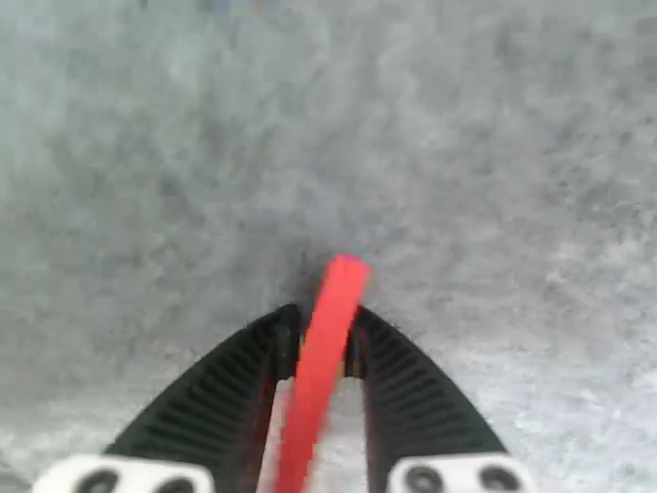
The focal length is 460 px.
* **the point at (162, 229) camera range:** 108 millimeters
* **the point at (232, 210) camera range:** 108 millimeters
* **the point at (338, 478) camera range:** 153 millimeters
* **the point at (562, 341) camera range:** 132 millimeters
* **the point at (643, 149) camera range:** 108 millimeters
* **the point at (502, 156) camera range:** 107 millimeters
